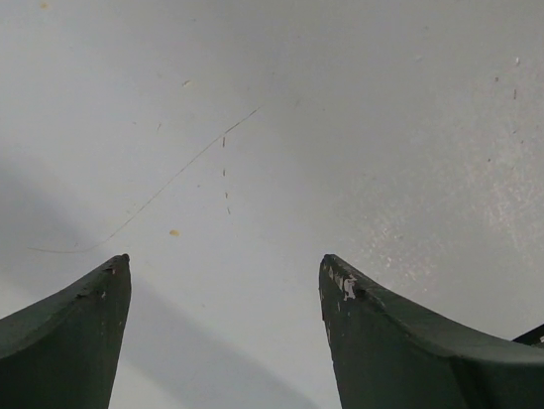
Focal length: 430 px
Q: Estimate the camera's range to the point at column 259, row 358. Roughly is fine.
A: 34 centimetres.
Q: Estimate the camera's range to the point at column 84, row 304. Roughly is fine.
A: 10 centimetres.
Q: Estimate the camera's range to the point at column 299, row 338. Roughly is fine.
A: 34 centimetres.
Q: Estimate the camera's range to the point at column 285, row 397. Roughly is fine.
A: 37 centimetres.
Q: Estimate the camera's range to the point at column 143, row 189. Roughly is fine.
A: 25 centimetres.
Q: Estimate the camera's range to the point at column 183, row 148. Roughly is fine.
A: 24 centimetres.
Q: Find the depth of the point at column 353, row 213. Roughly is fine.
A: 29 centimetres.
